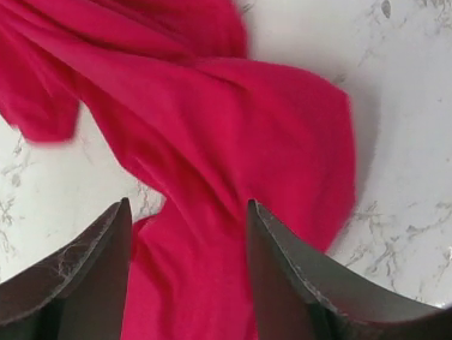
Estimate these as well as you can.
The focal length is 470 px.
How far does the red cloth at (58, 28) sit from the gripper fingertips, in inches? Leave out the unit. 10.7
